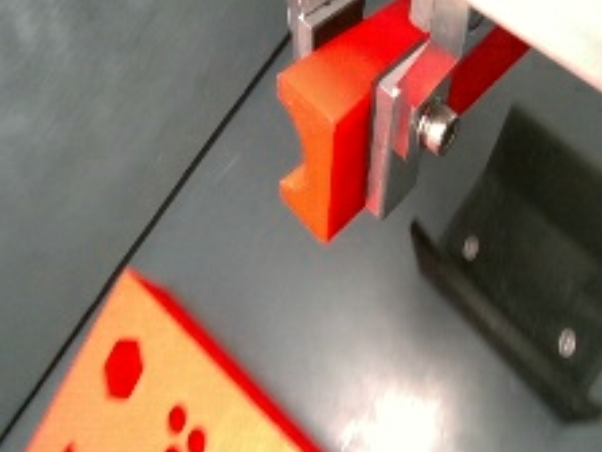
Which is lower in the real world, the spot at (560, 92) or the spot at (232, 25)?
The spot at (560, 92).
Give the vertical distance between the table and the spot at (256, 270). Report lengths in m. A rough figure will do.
0.00 m.
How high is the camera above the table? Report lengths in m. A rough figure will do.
0.31 m.
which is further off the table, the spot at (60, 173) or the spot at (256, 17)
The spot at (60, 173).
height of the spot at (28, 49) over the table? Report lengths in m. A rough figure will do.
0.11 m.
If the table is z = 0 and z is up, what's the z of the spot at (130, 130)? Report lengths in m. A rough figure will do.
0.05 m.
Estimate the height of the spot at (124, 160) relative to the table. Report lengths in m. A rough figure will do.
0.04 m.
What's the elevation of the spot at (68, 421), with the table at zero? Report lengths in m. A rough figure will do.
0.05 m.
